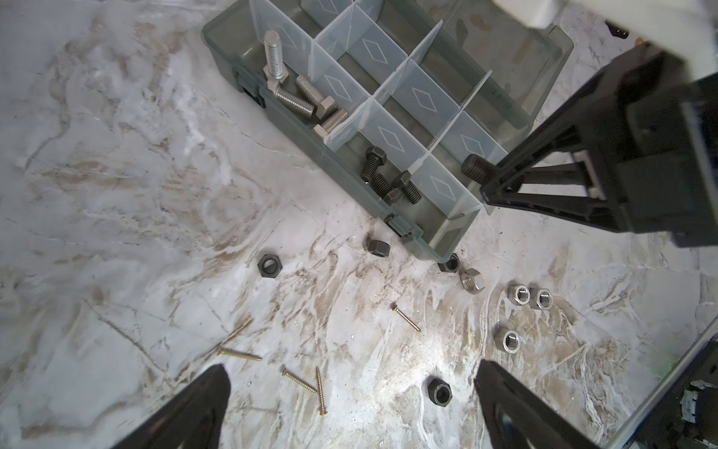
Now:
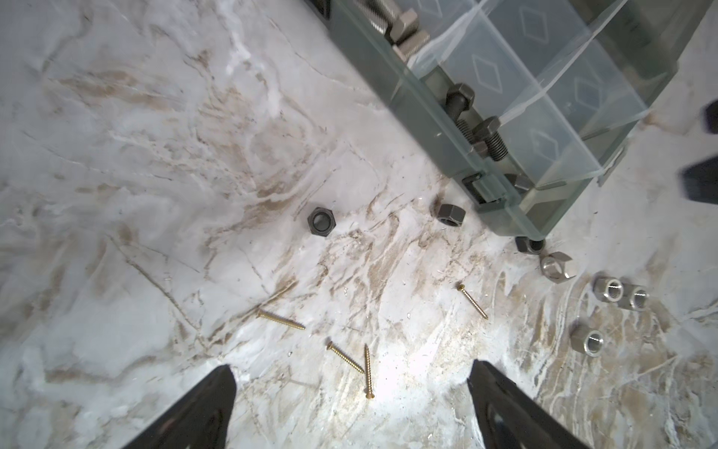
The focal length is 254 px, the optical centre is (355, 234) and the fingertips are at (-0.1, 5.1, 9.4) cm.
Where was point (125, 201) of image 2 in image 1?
[98, 266]
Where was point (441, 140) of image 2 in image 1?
[359, 192]
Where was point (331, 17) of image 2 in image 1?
[266, 106]
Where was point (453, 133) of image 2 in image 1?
[365, 188]
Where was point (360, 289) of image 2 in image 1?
[308, 319]
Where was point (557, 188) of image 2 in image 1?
[460, 218]
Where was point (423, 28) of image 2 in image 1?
[342, 108]
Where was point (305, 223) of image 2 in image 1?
[256, 268]
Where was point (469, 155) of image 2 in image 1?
[379, 202]
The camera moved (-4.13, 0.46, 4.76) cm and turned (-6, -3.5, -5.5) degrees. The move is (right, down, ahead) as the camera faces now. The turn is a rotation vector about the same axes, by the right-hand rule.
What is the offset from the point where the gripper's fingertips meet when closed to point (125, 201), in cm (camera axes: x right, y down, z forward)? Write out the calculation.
In image 1: (98, 266)
Lens distortion: small, but non-square pixels can throw off triangulation
Depth: about 18.9 cm
Right of the camera = (x - centre x) * depth / focal length = (125 - 355) * 18.9 / 254 = -17.1 cm
Down from the camera = (y - centre y) * depth / focal length = (201 - 234) * 18.9 / 254 = -2.5 cm
Offset = (right, down, depth) - fingertips = (-17.1, -2.5, 18.9) - (-0.1, 5.1, 9.4) = (-17.0, -7.6, 9.5) cm
Between the fingers? no
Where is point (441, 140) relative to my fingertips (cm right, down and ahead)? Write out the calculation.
In image 1: (359, 192)
Lens distortion: small
Corrected for the turn = (359, 192) rotated by (6, 3.5, 5.5) degrees = (380, 165)
Parallax in x = 380 - 441 = -61 px
Pixels from centre = 380 - 355 = 25 px
Depth = (focal length * move right - pixels from centre * move ahead) / parallax = (254 * (-4.13) - 25 * 4.76) / (-61) = (-1049.02 - 119) / (-61) = -1168.02 / (-61) = 19.1 cm
Right of the camera: about 6.6 cm
Down from the camera: about -6.7 cm
Offset = (right, down, depth) - fingertips = (6.6, -6.7, 19.1) - (-0.1, 5.1, 9.4) = (6.7, -11.8, 9.7) cm
Between the fingers? no
